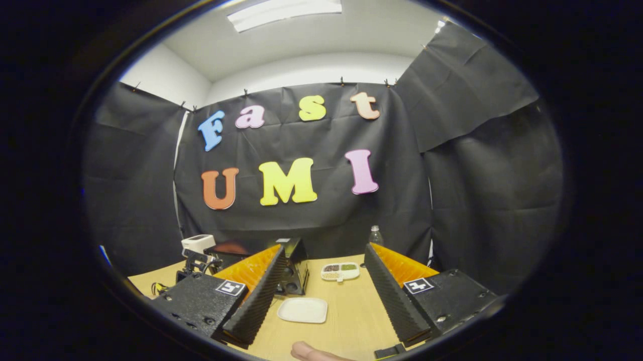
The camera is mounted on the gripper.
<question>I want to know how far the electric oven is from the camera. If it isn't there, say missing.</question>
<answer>missing</answer>
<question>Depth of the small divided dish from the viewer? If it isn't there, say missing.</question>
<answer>54.4cm.</answer>
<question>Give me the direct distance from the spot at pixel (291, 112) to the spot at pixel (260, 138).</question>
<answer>29.2cm.</answer>
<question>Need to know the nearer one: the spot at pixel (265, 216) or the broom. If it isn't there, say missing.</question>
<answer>missing</answer>
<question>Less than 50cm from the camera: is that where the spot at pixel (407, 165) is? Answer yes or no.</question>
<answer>No.</answer>
